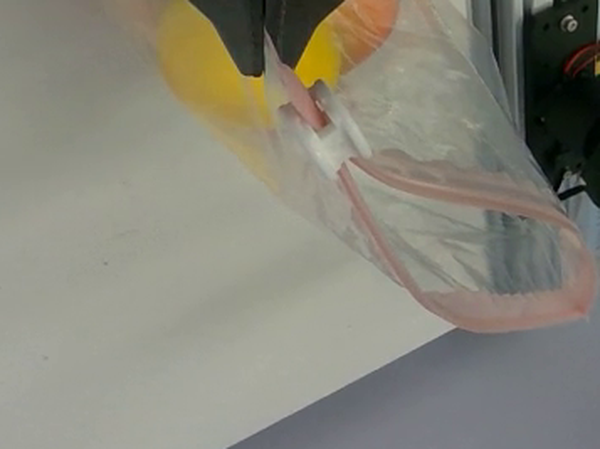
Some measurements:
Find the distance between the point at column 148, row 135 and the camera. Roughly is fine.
The point at column 148, row 135 sits about 46 centimeters away.
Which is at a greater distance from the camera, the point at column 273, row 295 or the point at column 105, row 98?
The point at column 273, row 295 lies farther out.
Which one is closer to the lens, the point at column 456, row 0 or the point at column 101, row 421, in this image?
The point at column 456, row 0, I think.
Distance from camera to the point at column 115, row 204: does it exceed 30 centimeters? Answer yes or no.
yes
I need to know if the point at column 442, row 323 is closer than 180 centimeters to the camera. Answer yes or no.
yes
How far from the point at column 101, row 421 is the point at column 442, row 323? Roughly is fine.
Estimated: 38 centimeters.
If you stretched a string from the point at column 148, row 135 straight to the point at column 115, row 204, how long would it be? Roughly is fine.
Close to 6 centimeters.
